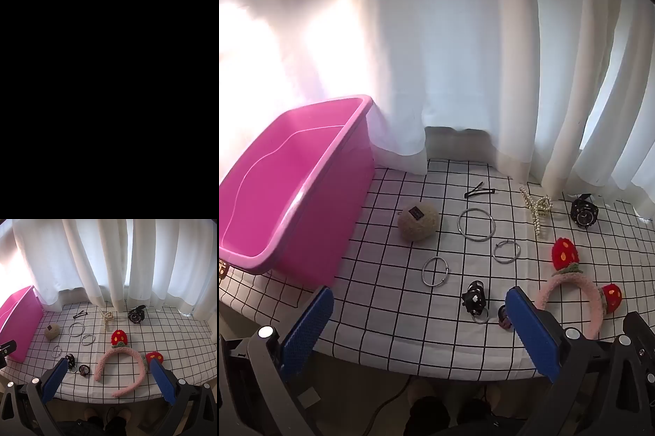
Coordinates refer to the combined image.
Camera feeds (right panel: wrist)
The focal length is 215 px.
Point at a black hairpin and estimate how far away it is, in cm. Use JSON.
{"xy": [479, 192], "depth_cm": 43.5}
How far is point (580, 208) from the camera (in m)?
0.350
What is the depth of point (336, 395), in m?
0.787
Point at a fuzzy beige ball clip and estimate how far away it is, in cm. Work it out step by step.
Position in the image: (418, 222)
Edge pixels: (398, 229), (439, 213)
Size in pixels = sqrt((439 - 398)**2 + (229 - 213)**2) = 44 px
Actual size ~ 7.7 cm
Distance = focal length * actual size / size in pixels = 215 * 7.7 / 44 = 37.6 cm
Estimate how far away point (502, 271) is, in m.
0.345
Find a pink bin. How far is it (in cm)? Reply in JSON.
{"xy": [287, 189], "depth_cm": 44.1}
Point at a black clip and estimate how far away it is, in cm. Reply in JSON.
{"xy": [474, 301], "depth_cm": 29.2}
